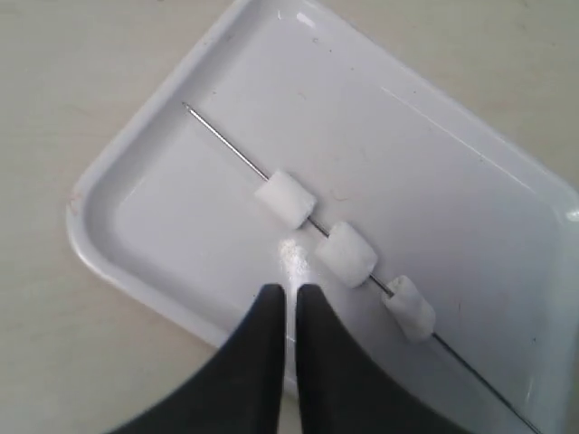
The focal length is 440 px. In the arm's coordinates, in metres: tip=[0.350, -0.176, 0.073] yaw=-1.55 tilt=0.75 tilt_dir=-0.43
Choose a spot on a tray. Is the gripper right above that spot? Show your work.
Tray: pixel (461, 214)
Spot straight below the gripper: (222, 321)
Error right in the image ≈ 0.138 m
Error up in the image ≈ 0.061 m
Image right, in the arm's axes = (cos(yaw), sin(yaw)) = (cos(-1.55), sin(-1.55)) = (0.021, -1.000)
Image up, in the arm's axes = (-sin(yaw), cos(yaw)) = (1.000, 0.021)
Move = error right × image right + error up × image up = 0.138 × (0.021, -1.000) + 0.061 × (1.000, 0.021) = (0.064, -0.137) m
Target = tip + move = (0.350, -0.176) + (0.064, -0.137) = (0.414, -0.313) m
Length of the move = √(0.064² + (-0.137)²) = 0.151 m
Lined up (within 0.02 m)? 0.151 ≥ 0.02, so no
